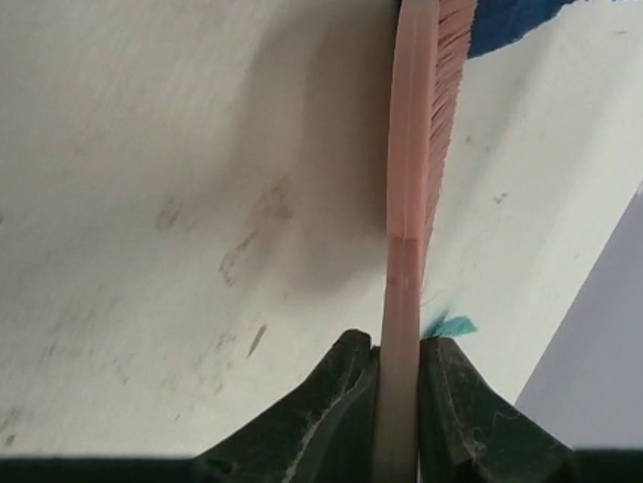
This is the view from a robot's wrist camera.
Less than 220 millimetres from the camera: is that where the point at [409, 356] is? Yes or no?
Yes.
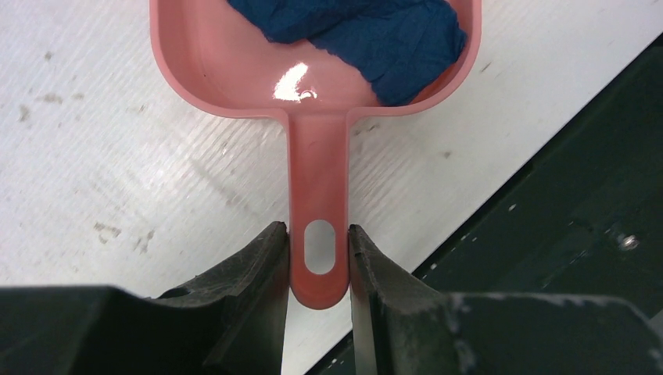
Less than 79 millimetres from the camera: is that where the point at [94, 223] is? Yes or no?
No.
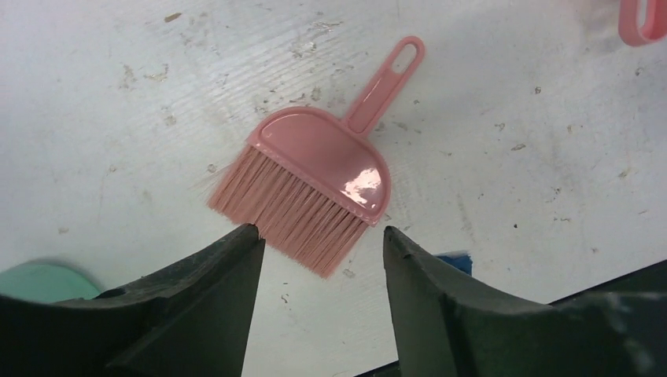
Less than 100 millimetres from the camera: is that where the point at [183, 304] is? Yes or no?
Yes.
